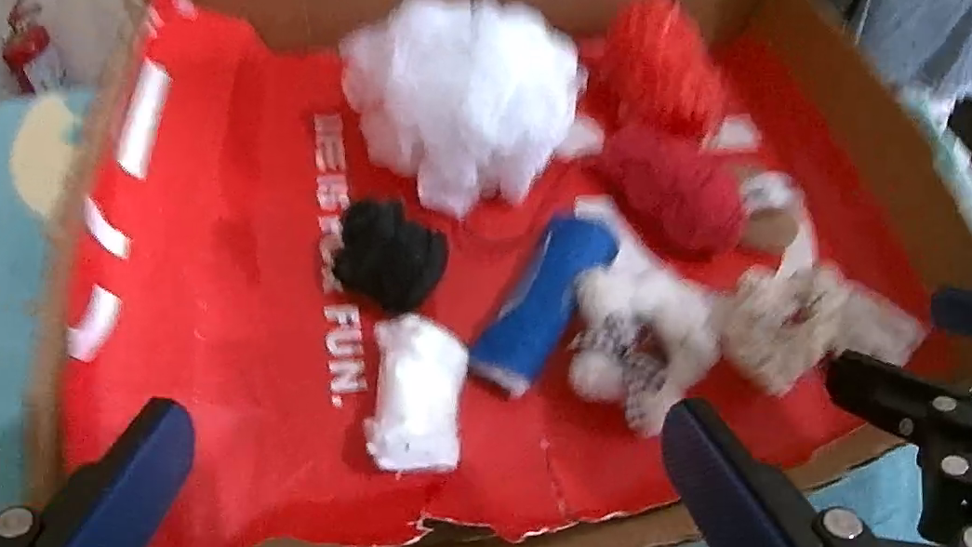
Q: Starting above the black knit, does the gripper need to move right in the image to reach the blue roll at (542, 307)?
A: Yes.
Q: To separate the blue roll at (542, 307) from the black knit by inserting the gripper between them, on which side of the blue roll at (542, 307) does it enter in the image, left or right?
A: Left.
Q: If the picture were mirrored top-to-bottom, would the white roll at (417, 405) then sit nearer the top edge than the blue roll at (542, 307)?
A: Yes.
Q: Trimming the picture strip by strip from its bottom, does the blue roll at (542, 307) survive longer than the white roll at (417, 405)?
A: Yes.
